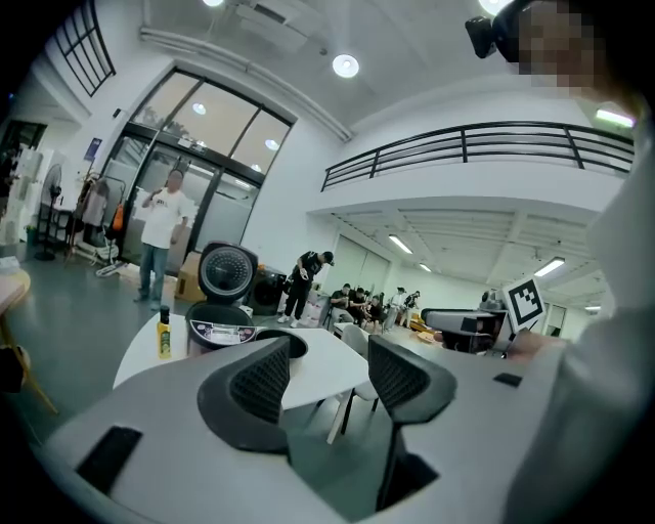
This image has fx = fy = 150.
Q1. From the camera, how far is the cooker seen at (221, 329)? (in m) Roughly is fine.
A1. around 0.40 m

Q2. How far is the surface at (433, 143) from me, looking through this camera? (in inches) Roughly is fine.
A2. around 68 in

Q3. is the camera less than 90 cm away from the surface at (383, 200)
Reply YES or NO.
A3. NO

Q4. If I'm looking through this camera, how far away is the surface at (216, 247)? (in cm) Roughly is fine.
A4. around 57 cm

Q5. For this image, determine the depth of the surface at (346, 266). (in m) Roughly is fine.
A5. around 4.86 m

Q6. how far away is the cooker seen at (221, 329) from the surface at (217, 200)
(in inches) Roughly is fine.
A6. around 132 in

